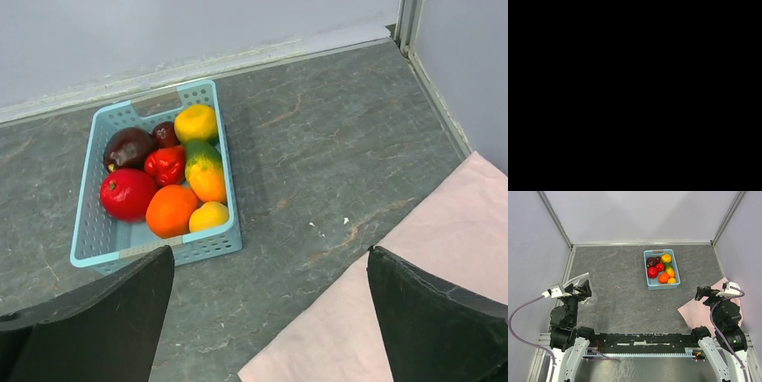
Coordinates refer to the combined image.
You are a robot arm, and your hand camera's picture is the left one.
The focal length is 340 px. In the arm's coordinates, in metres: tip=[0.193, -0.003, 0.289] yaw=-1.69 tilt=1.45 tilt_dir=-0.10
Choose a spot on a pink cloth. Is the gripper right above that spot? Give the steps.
Pink cloth: at (473, 241)
Going straight down, the gripper lands at: (316, 354)
Offset right in the image ≈ 0.195 m
Offset up in the image ≈ 0.119 m
Image right, in the arm's axes = (cos(yaw), sin(yaw)) = (cos(-1.69), sin(-1.69)) = (-0.119, -0.993)
Image up, in the arm's axes = (-sin(yaw), cos(yaw)) = (0.993, -0.119)
Move = offset right · image right + offset up · image up = 0.195 · (-0.119, -0.993) + 0.119 · (0.993, -0.119) = (0.095, -0.208) m
Target = tip + move = (0.193, -0.003) + (0.095, -0.208) = (0.288, -0.211) m
Distance to move = √(0.095² + (-0.208)²) = 0.229 m
Lined up (within 0.02 m)? 0.229 ≥ 0.02, so no
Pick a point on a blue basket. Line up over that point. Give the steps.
Blue basket: at (90, 237)
Going straight down, the gripper lands at: (316, 354)
Offset right in the image ≈ -0.288 m
Offset up in the image ≈ 0.150 m
Image right, in the arm's axes = (cos(yaw), sin(yaw)) = (cos(-1.69), sin(-1.69)) = (-0.119, -0.993)
Image up, in the arm's axes = (-sin(yaw), cos(yaw)) = (0.993, -0.119)
Move = offset right · image right + offset up · image up = -0.288 · (-0.119, -0.993) + 0.150 · (0.993, -0.119) = (0.183, 0.268) m
Target = tip + move = (0.193, -0.003) + (0.183, 0.268) = (0.376, 0.265) m
Distance to move = √(0.183² + 0.268²) = 0.325 m
Lined up to begin with (within 0.02 m)? 0.325 ≥ 0.02, so no
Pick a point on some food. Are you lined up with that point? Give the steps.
Food: at (173, 171)
Going straight down, the gripper lands at: (316, 354)
Offset right in the image ≈ -0.195 m
Offset up in the image ≈ 0.262 m
Image right, in the arm's axes = (cos(yaw), sin(yaw)) = (cos(-1.69), sin(-1.69)) = (-0.119, -0.993)
Image up, in the arm's axes = (-sin(yaw), cos(yaw)) = (0.993, -0.119)
Move = offset right · image right + offset up · image up = -0.195 · (-0.119, -0.993) + 0.262 · (0.993, -0.119) = (0.283, 0.162) m
Target = tip + move = (0.193, -0.003) + (0.283, 0.162) = (0.476, 0.159) m
Distance to move = √(0.283² + 0.162²) = 0.326 m
Lined up (within 0.02 m)? 0.326 ≥ 0.02, so no
